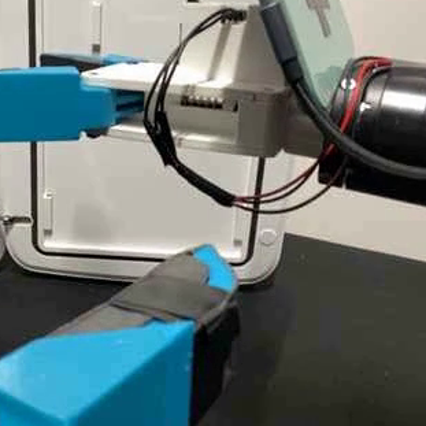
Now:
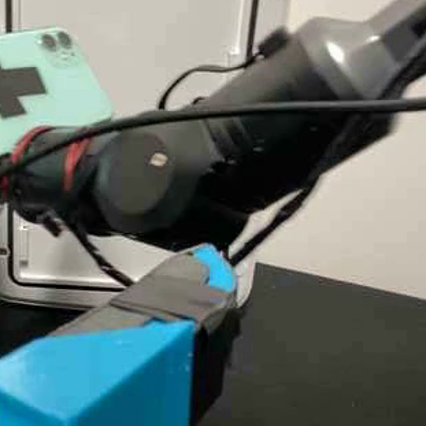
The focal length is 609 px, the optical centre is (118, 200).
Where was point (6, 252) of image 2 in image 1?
[29, 221]
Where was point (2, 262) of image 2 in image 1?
[25, 231]
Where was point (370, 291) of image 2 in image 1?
[404, 262]
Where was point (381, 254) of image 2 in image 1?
[416, 224]
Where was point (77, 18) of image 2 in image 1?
out of view
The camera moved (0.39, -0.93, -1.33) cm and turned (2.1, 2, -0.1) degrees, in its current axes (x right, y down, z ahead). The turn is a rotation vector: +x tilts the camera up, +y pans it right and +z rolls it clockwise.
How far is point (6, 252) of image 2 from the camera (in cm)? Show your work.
Match in image 1: (29, 221)
Lens distortion: small
Corrected for the turn = (29, 221) rotated by (-2.1, -2, 0.1) degrees = (7, 243)
Disparity in y = 243 - 252 = -9 px, too small to triangulate
Estimated depth ~ 58.9 cm
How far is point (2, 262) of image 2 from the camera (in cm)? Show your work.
Match in image 1: (25, 231)
Lens distortion: small
Corrected for the turn = (25, 231) rotated by (-2.1, -2, 0.1) degrees = (3, 254)
Disparity in y = 254 - 262 = -8 px, too small to triangulate
Estimated depth ~ 59.3 cm
